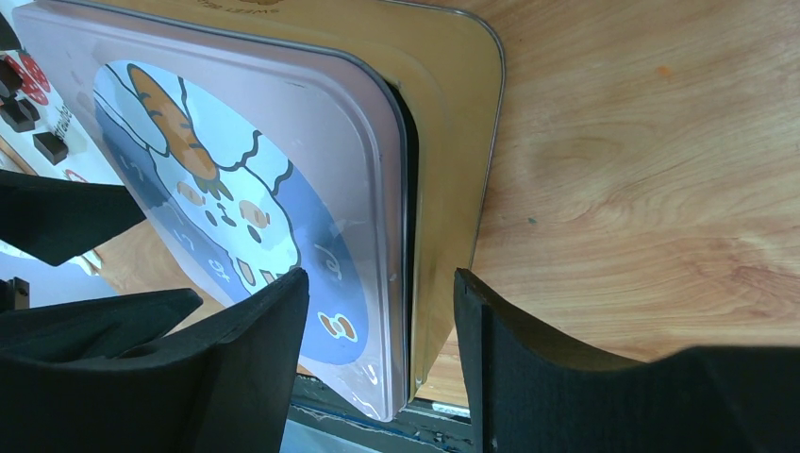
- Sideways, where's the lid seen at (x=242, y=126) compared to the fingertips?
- left: 4.3 centimeters
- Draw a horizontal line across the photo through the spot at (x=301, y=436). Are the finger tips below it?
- no
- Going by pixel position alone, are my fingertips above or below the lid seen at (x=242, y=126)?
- below
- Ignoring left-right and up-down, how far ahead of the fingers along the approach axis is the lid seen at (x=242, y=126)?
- 2.4 centimeters
